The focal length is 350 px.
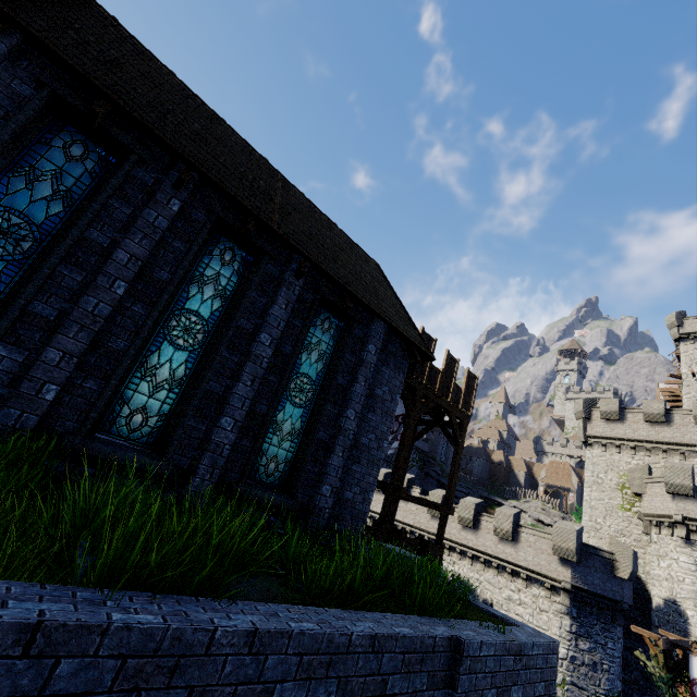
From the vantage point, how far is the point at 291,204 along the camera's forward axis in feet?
32.3

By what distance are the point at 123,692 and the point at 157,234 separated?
251 inches

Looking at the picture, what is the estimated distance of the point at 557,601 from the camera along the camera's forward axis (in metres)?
22.1

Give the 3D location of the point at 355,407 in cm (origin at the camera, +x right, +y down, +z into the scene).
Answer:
(19, 158, 925)

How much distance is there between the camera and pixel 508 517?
2538cm

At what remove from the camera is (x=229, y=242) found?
7.84 metres

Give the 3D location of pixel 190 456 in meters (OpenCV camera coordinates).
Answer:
(-3.04, 2.08, 6.70)

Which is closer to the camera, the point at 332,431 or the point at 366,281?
the point at 332,431

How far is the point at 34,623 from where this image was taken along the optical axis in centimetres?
201

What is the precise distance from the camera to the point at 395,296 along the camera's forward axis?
1245 cm

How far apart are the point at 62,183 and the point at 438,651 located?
9.05 m

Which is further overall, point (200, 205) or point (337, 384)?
point (337, 384)

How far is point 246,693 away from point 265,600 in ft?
2.93

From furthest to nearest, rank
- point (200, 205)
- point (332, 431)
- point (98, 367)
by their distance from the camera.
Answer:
point (332, 431) → point (200, 205) → point (98, 367)

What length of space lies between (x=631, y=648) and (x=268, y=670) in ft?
107

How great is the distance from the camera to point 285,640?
9.85ft

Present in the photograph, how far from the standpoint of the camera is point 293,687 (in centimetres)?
301

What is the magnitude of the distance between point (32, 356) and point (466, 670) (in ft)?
24.8

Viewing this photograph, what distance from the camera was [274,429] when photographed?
8.16 metres

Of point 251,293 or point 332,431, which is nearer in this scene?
point 251,293

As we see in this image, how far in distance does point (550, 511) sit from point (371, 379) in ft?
207

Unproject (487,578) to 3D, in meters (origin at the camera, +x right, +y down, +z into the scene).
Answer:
(10.10, 16.76, 25.36)

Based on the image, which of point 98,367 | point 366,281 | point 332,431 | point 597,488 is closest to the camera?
point 98,367
